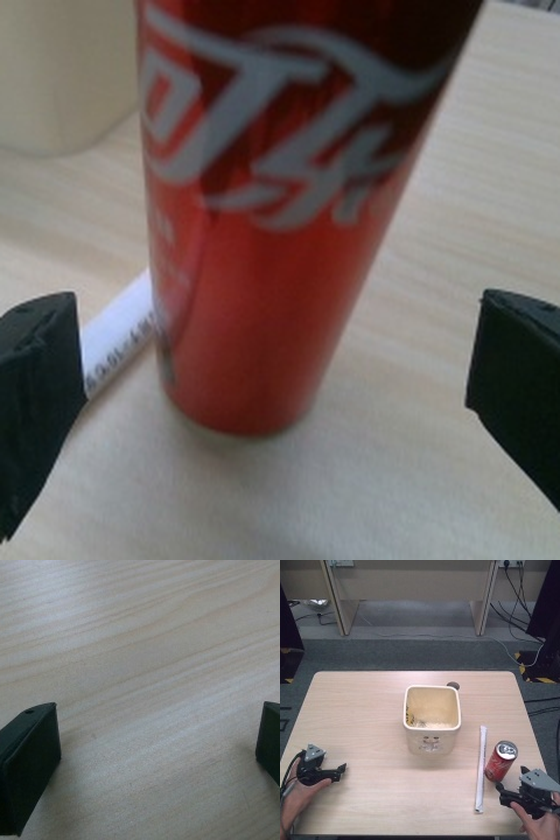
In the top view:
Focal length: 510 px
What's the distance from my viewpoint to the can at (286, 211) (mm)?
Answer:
Seen from the camera, the can at (286, 211) lies at a depth of 89 mm.
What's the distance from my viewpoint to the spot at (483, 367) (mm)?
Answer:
Seen from the camera, the spot at (483, 367) lies at a depth of 92 mm.
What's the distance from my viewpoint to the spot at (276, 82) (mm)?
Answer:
Seen from the camera, the spot at (276, 82) lies at a depth of 71 mm.
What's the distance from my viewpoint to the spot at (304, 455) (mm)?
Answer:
Seen from the camera, the spot at (304, 455) lies at a depth of 164 mm.
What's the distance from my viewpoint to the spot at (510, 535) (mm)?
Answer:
Seen from the camera, the spot at (510, 535) lies at a depth of 160 mm.
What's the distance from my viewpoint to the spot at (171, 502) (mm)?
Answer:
Seen from the camera, the spot at (171, 502) lies at a depth of 147 mm.
